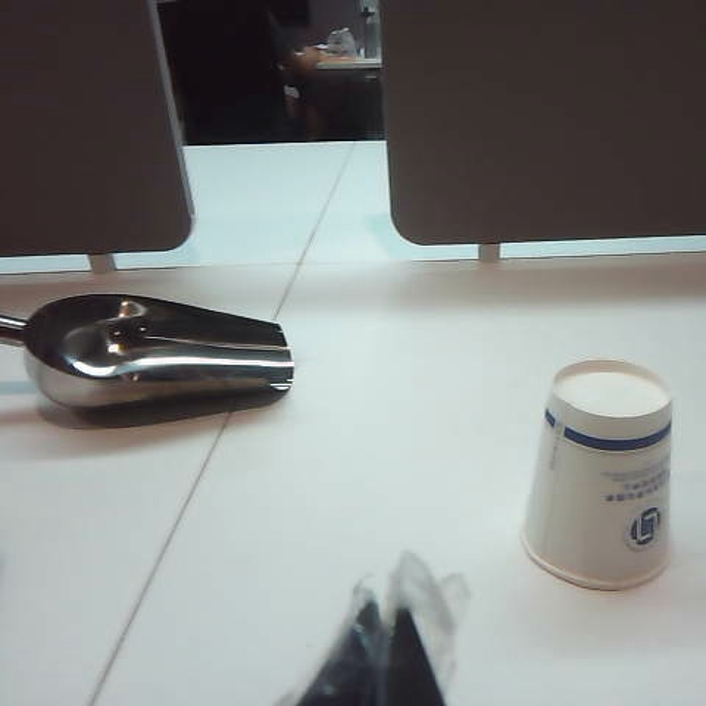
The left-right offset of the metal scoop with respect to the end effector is two hundred thirty-three millimetres left.
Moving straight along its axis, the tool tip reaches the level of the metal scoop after three hundred thirty-nine millimetres.
